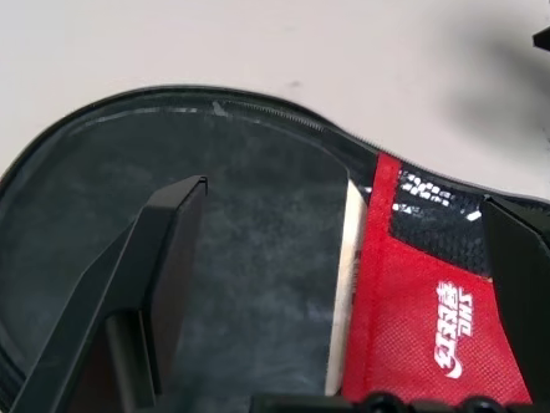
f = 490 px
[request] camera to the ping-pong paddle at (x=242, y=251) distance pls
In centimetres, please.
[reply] 21.0 cm
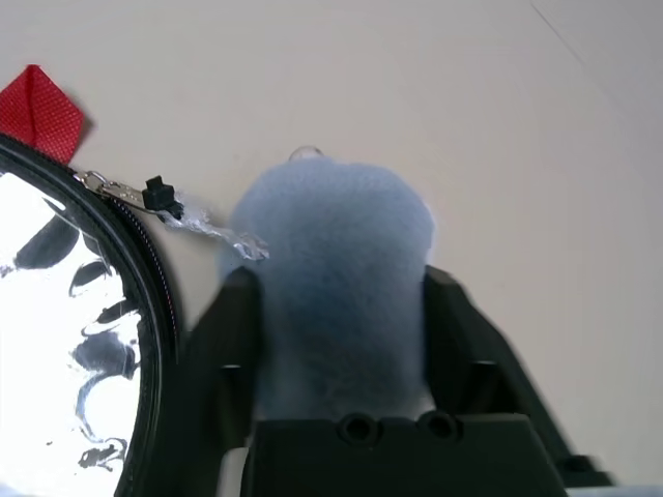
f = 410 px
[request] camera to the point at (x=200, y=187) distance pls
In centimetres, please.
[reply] 17.2 cm
